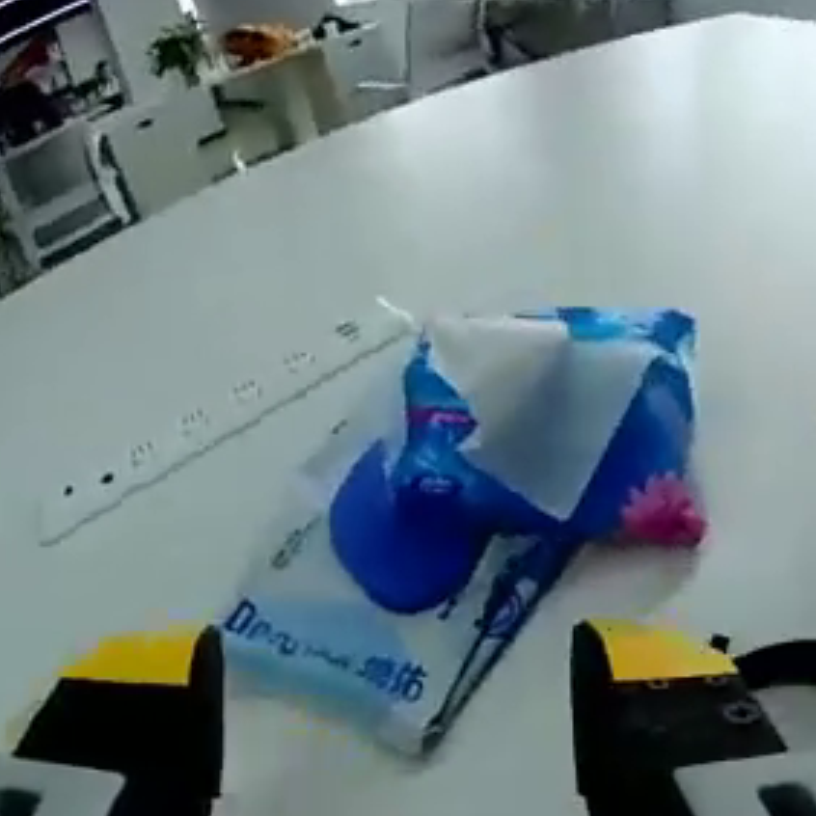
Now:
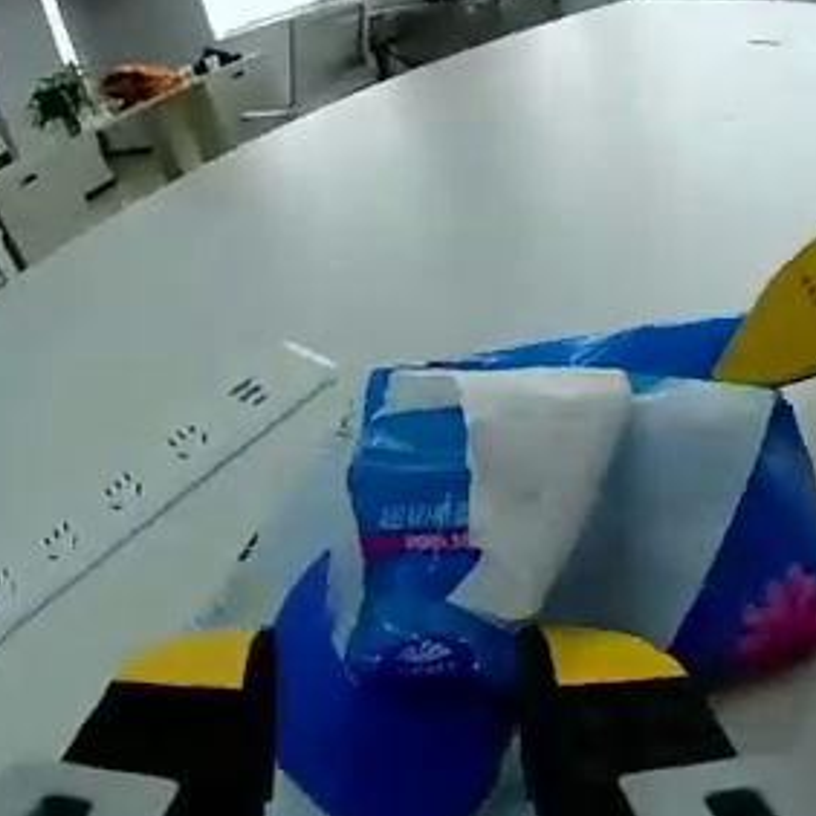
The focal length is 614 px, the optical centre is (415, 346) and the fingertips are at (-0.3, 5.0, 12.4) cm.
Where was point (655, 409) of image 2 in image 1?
[580, 349]
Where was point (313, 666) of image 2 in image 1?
[366, 498]
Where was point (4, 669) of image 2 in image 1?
[142, 513]
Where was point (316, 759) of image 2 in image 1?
[359, 553]
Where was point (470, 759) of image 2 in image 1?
[452, 558]
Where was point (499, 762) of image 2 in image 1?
[473, 570]
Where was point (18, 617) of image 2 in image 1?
[155, 475]
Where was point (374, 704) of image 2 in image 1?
[400, 519]
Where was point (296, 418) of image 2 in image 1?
[382, 352]
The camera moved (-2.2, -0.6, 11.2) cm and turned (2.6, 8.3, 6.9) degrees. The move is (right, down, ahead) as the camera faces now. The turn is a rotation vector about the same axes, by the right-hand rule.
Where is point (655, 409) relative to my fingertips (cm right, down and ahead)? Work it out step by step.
Match in image 1: (580, 349)
Lens distortion: small
Without the rotation = (580, 349) rotated by (-2.6, -8.3, -6.9) degrees = (489, 362)
Shift in x = 489 − 655 = -166 px
Pixels from centre = 489 − 415 = 74 px
Depth = (focal length × move right − pixels from centre × move ahead) / shift = (614 × (-2.2) − 74 × 11.2) / (-166) = (-1350.8 − 828.8) / (-166) = -2179.6 / (-166) = 13.1 cm
Right of the camera ≈ 5.4 cm
Down from the camera ≈ 1.4 cm
Offset = (right, down, depth) − fingertips = (5.4, 1.4, 13.1) − (-0.3, 5.0, 12.4) = (5.7, -3.6, 0.7) cm
Would closing now pinch that exact spot? no
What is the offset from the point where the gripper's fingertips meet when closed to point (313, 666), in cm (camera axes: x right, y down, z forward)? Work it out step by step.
Match in image 1: (366, 498)
Lens distortion: too large to triangulate
Depth ≈ 15.8 cm
Right of the camera ≈ -2.9 cm
Down from the camera ≈ 9.2 cm
Offset = (right, down, depth) − fingertips = (-2.9, 9.2, 15.8) − (-0.3, 5.0, 12.4) = (-2.6, 4.2, 3.4) cm
Would closing now pinch that exact spot? no
